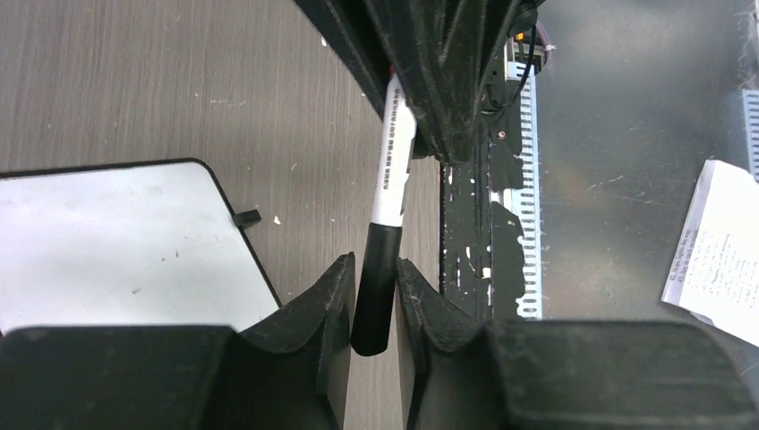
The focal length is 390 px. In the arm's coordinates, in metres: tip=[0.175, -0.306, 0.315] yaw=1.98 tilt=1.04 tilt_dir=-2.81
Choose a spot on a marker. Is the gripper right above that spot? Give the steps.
Marker: pixel (370, 335)
Where the gripper would land: (372, 263)
Error right in the image ≈ -0.004 m
Error up in the image ≈ -0.024 m
Image right, in the arm's axes = (cos(yaw), sin(yaw)) = (cos(1.98), sin(1.98)) = (-0.398, 0.917)
Image up, in the arm's axes = (-sin(yaw), cos(yaw)) = (-0.917, -0.398)
Move = error right × image right + error up × image up = -0.004 × (-0.398, 0.917) + (-0.024) × (-0.917, -0.398) = (0.024, 0.006) m
Goal = tip + move = (0.175, -0.306) + (0.024, 0.006) = (0.199, -0.300) m
Distance to move = √(0.024² + 0.006²) = 0.025 m
Lined up (within 0.02 m)? 0.025 ≥ 0.02, so no
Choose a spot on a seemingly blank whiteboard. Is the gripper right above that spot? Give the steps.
Seemingly blank whiteboard: pixel (127, 253)
Where the gripper would land: (372, 263)
Error right in the image ≈ -0.171 m
Error up in the image ≈ 0.013 m
Image right, in the arm's axes = (cos(yaw), sin(yaw)) = (cos(1.98), sin(1.98)) = (-0.398, 0.917)
Image up, in the arm's axes = (-sin(yaw), cos(yaw)) = (-0.917, -0.398)
Move = error right × image right + error up × image up = -0.171 × (-0.398, 0.917) + 0.013 × (-0.917, -0.398) = (0.056, -0.162) m
Goal = tip + move = (0.175, -0.306) + (0.056, -0.162) = (0.231, -0.468) m
Distance to move = √(0.056² + (-0.162)²) = 0.171 m
Lined up (within 0.02 m)? 0.171 ≥ 0.02, so no
